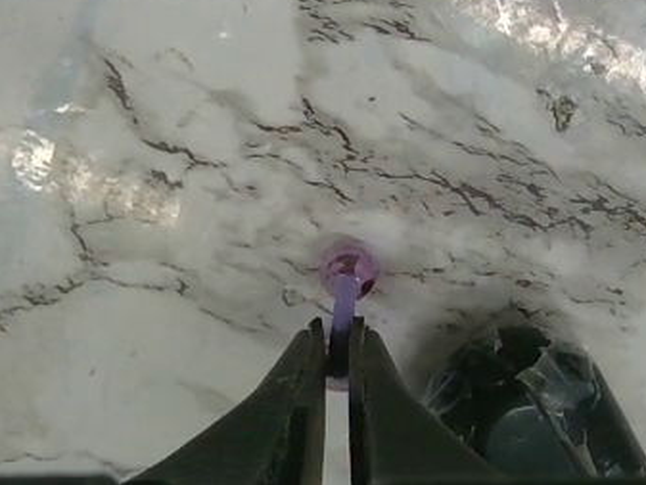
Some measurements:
Give an estimate of the distance between the point at (x=102, y=282) and the point at (x=190, y=286). In m, please. about 0.019m
If I'm looking through this camera, how far away is the point at (x=464, y=52) in m? about 0.151m
What's farther from the viewpoint: the point at (x=190, y=286) or the point at (x=365, y=439)? the point at (x=190, y=286)
Is the point at (x=453, y=321) less than 0.07m out from the lens? no
Range to the point at (x=102, y=282) in m? about 0.167m
If I'm looking through this camera, how far away is the point at (x=123, y=161) in m? about 0.159m
